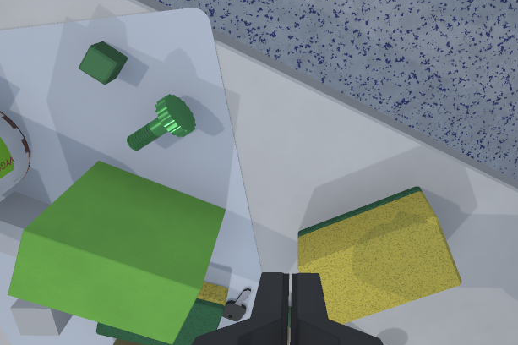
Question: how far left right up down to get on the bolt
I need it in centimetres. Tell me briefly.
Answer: Needs 7.7cm to the left and 4.3cm up to point at the bolt.

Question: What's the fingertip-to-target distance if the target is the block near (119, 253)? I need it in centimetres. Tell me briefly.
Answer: 11.6cm.

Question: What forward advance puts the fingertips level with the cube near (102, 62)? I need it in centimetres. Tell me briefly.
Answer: Close to 10.4cm.

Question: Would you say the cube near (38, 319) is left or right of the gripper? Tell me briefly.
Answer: That's left.

